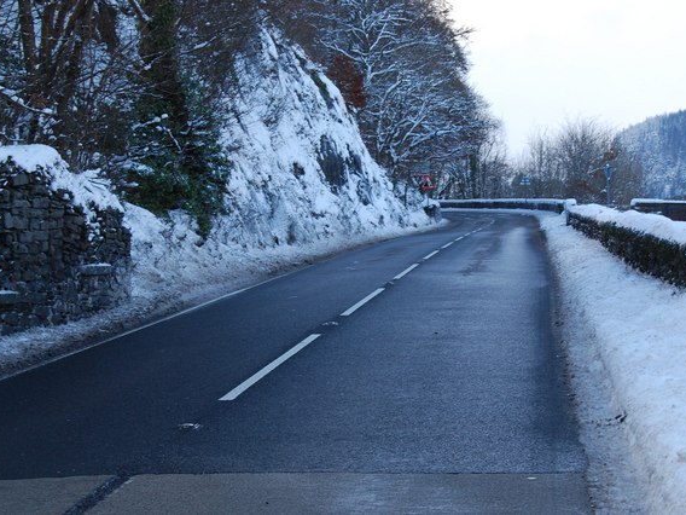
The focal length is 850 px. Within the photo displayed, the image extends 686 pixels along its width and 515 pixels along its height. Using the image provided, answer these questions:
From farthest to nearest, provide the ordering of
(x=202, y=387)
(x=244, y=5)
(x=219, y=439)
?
1. (x=244, y=5)
2. (x=202, y=387)
3. (x=219, y=439)

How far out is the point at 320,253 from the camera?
92.7 feet

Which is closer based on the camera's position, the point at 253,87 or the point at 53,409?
the point at 53,409

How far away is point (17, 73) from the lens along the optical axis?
1475 centimetres

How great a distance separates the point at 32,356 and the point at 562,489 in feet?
24.5

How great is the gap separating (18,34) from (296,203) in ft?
57.5

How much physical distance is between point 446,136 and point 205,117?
3376cm

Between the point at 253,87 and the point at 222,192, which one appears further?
the point at 253,87

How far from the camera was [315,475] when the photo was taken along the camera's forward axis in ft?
19.4

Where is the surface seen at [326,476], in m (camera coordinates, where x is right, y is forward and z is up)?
(-0.11, 5.87, -1.51)

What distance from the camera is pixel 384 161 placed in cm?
5434

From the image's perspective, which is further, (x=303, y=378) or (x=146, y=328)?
(x=146, y=328)

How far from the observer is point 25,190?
39.8 feet

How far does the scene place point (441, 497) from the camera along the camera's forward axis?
5.40m

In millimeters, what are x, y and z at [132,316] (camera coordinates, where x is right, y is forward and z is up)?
(-3519, 14189, -978)

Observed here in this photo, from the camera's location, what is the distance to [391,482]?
571 cm

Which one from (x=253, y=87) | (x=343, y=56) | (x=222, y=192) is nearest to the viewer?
(x=222, y=192)

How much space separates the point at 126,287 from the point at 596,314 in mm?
8246

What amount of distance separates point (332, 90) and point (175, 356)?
117 feet

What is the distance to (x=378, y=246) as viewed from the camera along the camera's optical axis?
107ft

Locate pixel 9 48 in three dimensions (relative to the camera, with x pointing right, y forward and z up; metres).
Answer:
(-5.69, 14.45, 3.55)

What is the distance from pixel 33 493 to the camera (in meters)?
5.60

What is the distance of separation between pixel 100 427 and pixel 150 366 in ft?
8.61
